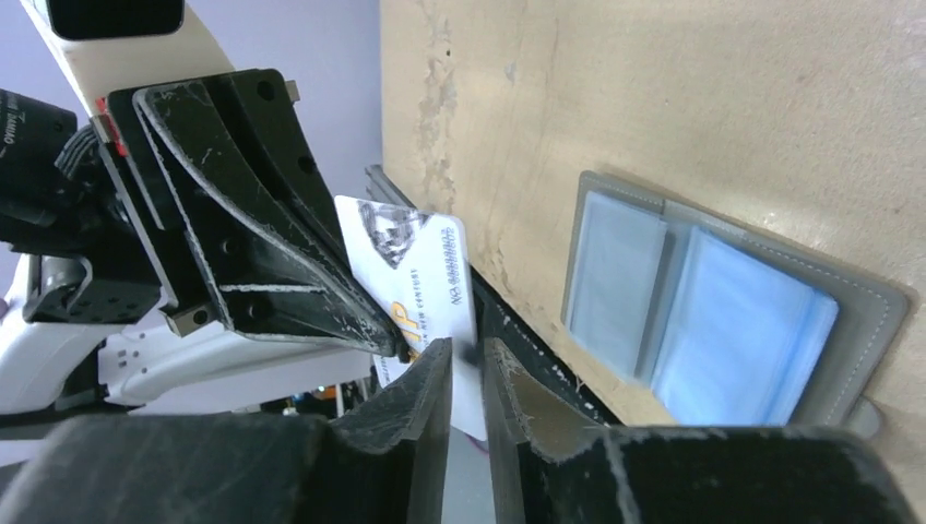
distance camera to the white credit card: 0.146 meters.
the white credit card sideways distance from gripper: Left 0.019 meters.
